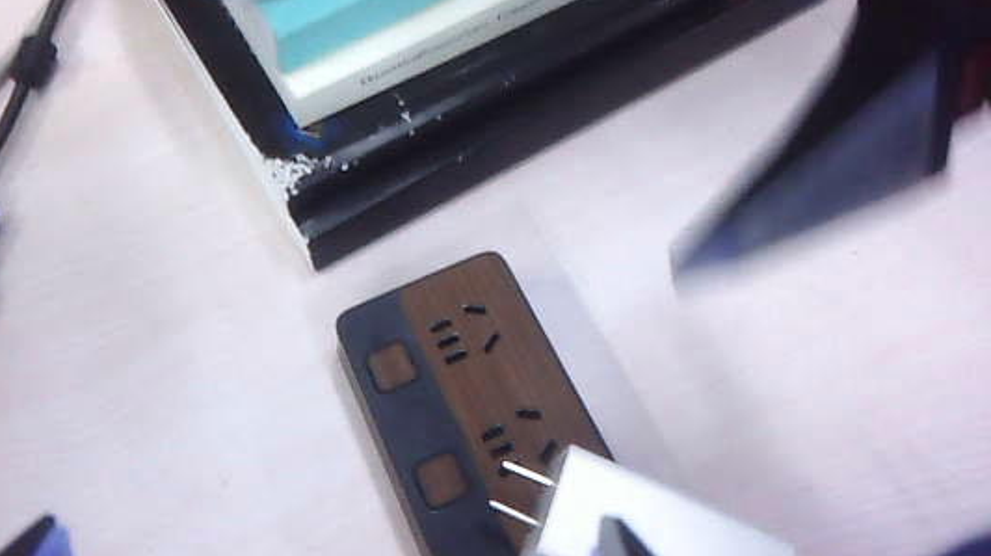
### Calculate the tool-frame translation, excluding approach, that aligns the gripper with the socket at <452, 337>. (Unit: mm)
right: 22 mm and down: 117 mm

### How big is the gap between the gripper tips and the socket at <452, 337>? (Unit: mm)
215 mm

